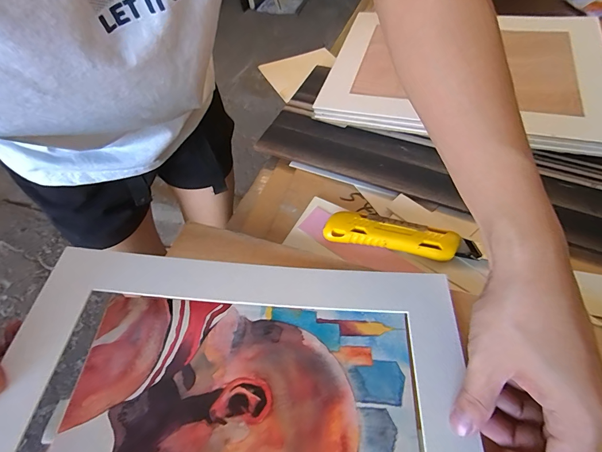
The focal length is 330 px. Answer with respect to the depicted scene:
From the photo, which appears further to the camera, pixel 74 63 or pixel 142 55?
pixel 142 55

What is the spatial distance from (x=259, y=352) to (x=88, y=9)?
0.268 metres

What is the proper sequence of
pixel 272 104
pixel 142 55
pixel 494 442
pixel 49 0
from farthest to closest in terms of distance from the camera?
pixel 272 104, pixel 142 55, pixel 494 442, pixel 49 0

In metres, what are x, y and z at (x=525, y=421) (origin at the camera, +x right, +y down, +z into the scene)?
(0.153, 0.133, 0.227)

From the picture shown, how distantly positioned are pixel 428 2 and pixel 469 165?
0.126m

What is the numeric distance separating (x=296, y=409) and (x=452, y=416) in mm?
110

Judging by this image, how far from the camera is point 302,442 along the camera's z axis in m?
0.238

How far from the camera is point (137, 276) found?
0.960 ft

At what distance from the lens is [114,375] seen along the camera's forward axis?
0.270 meters

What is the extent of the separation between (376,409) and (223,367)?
122 mm

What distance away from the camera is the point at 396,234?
1.058ft

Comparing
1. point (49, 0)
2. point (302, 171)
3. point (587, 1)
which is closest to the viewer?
point (49, 0)

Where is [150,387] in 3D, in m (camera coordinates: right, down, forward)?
(-0.119, 0.127, 0.263)

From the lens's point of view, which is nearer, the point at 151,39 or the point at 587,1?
the point at 151,39

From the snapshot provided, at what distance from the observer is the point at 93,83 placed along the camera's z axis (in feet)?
0.854

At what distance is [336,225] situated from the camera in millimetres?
332

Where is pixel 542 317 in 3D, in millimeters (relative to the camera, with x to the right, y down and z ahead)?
(138, 52, 191)

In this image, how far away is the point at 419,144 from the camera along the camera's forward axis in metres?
0.399

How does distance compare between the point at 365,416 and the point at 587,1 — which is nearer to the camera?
the point at 365,416

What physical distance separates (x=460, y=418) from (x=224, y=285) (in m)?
0.204

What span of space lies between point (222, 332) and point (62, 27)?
0.242 m

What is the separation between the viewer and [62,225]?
19.21 inches

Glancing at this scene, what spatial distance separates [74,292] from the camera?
0.278 metres
